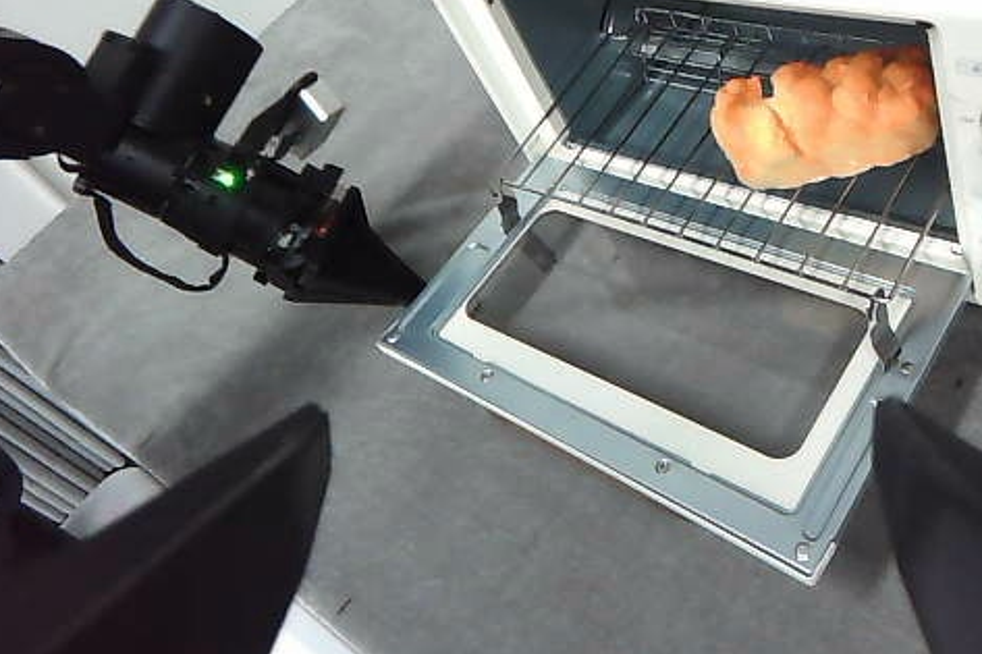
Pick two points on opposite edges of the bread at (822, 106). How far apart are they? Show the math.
Real size: about 5.4 cm
Endpoints: (814, 66), (838, 175)
Size in pixels = sqrt((838 - 814)^2 + (175 - 66)^2) = 112 px
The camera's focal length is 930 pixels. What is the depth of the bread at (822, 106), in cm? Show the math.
Depth = focal length * real size / size in pixels = 930 * 5.4 / 112 = 44.8 cm
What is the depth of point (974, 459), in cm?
10.2
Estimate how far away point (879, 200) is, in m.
0.46
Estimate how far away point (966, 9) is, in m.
0.33
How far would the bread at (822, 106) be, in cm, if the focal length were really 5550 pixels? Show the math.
Depth = focal length * real size / size in pixels = 5550 * 5.4 / 112 = 267.6 cm
